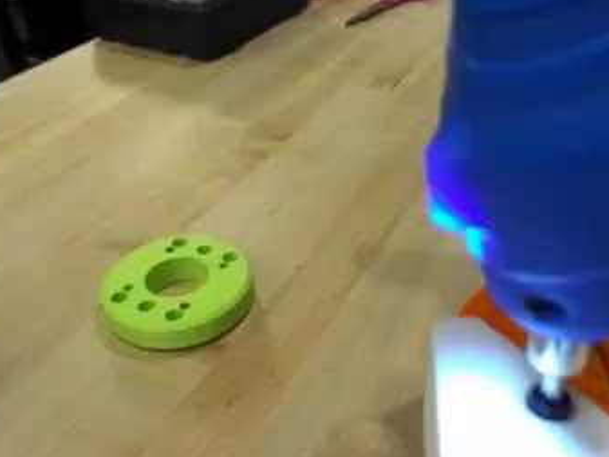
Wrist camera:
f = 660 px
- Tell me how far into the scene the spot at (384, 71) sits, measured from the camera.
A. 707 mm B. 1036 mm
- A. 707 mm
- Depth to the spot at (275, 145), please.
A. 585 mm B. 287 mm
- A. 585 mm
- Do you think the spot at (8, 55) or the spot at (174, 37) is closer to the camera?
A. the spot at (174, 37) B. the spot at (8, 55)
- A. the spot at (174, 37)
- Tell me the distance between the spot at (384, 71) and the spot at (178, 161).
A. 149 mm B. 781 mm C. 259 mm D. 449 mm
- C. 259 mm
